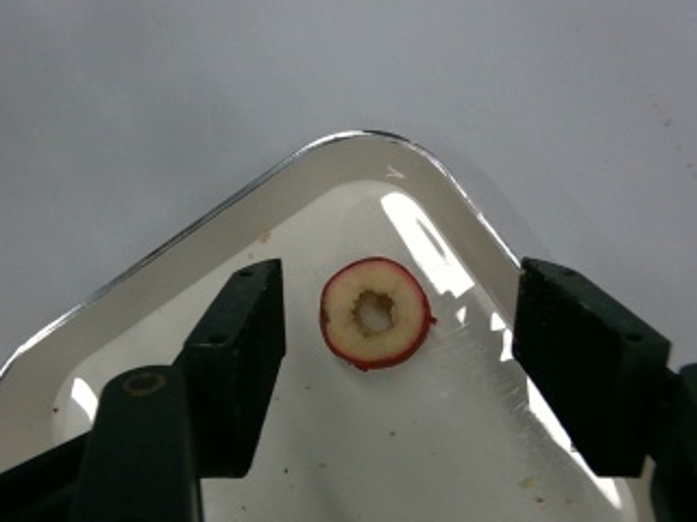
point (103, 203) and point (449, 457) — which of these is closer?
point (449, 457)

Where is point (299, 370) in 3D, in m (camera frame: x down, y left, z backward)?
(0.032, 0.014, -0.139)

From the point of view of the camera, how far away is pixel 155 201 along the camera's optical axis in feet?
0.508

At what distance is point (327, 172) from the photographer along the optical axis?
141 millimetres

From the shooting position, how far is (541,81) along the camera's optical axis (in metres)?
0.146

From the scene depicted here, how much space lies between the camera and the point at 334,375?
138 mm

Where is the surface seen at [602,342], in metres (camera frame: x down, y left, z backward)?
(0.012, -0.039, -0.071)

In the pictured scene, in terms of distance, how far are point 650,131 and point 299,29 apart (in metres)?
0.116

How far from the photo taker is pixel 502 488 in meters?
0.128

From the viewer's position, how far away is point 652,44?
144 millimetres

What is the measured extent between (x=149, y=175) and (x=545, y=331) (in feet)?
0.427

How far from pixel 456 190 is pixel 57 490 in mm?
103

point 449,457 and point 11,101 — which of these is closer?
point 449,457

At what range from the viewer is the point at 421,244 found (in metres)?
0.141

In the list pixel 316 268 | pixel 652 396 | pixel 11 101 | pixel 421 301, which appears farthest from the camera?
pixel 11 101

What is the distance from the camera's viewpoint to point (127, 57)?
16.4 centimetres

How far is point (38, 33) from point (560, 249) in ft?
0.632
